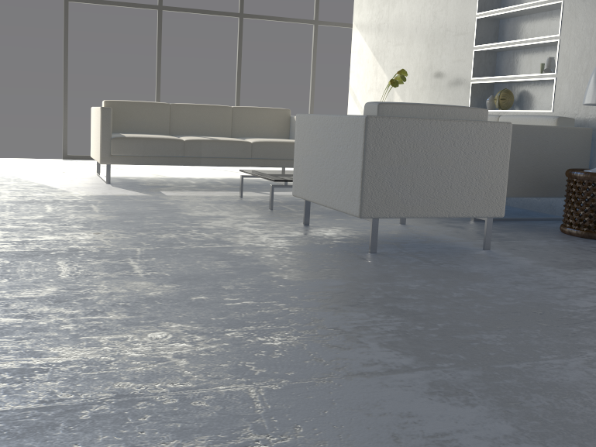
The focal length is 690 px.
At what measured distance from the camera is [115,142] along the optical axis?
5.22 meters

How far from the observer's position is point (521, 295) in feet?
7.90

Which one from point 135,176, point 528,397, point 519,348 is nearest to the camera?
point 528,397

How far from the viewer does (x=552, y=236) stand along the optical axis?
12.4ft

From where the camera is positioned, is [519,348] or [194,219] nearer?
[519,348]

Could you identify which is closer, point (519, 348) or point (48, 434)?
point (48, 434)

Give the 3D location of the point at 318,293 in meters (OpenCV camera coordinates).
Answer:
(0.07, 0.23, 2.28)

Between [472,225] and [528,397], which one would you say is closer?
[528,397]

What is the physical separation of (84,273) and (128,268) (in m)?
0.17

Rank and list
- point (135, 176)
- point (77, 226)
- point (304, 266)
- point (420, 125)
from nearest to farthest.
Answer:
point (304, 266), point (420, 125), point (77, 226), point (135, 176)

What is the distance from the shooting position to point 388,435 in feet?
4.19

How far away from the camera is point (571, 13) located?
455 cm

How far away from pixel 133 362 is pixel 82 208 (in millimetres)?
2512

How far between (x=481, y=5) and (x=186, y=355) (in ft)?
15.3

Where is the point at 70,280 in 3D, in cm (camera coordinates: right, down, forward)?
(-76, 19, 226)

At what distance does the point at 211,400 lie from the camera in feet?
4.53

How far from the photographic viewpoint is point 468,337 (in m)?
1.90

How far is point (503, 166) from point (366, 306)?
136cm

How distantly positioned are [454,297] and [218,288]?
0.78 m

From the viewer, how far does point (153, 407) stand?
133cm

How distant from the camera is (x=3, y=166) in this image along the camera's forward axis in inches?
247

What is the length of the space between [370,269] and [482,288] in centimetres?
43

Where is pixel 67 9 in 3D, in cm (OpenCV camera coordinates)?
(-250, -232, 727)
